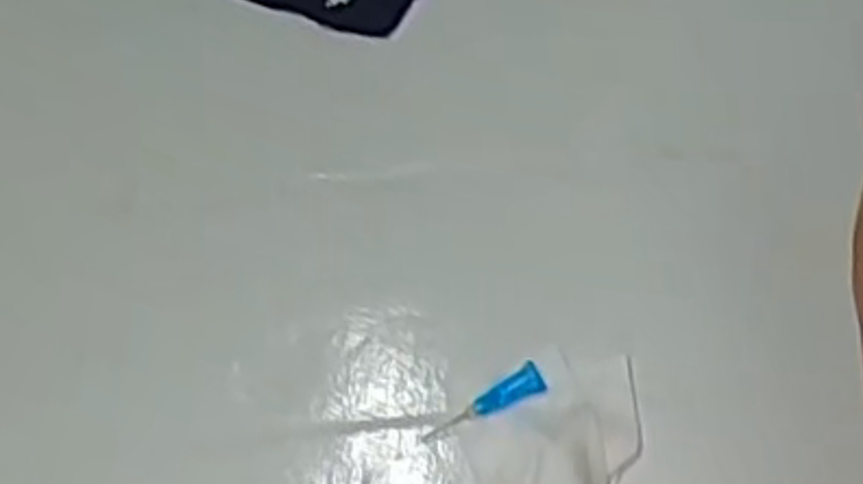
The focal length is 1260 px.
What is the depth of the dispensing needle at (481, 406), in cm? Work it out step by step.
Edge pixels: (423, 436), (544, 375)
Real span ~ 3.1 cm
Apparent span = sqrt((544 - 423)**2 + (436 - 375)**2) = 136 px
Distance from the camera = focal length * real span / apparent span = 1260 * 3.1 / 136 = 28.7 cm
